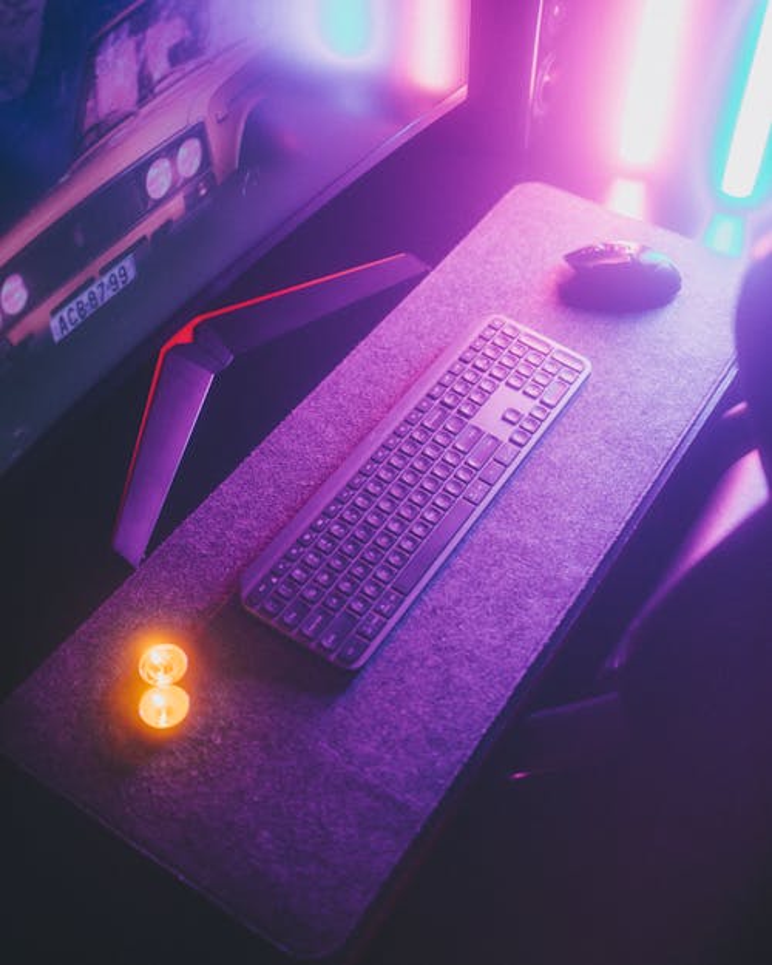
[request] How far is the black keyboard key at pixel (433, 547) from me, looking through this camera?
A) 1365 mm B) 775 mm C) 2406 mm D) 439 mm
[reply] A
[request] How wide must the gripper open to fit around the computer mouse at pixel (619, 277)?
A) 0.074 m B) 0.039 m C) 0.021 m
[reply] A
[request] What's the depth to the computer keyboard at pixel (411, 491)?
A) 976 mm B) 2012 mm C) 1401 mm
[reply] C
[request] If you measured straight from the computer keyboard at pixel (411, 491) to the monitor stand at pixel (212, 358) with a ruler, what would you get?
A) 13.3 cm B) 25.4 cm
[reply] B
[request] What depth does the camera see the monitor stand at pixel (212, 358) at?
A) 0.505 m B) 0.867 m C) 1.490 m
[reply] C
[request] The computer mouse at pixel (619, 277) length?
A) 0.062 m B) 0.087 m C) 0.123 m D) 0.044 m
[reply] C
